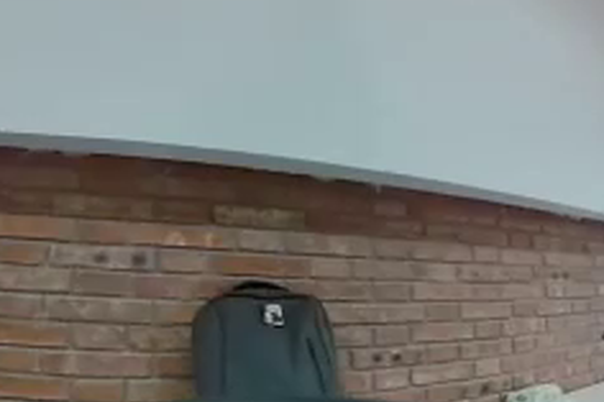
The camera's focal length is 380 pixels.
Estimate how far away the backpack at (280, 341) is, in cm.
75.2
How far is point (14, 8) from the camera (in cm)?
67.5
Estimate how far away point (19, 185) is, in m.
0.779
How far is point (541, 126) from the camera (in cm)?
106.3
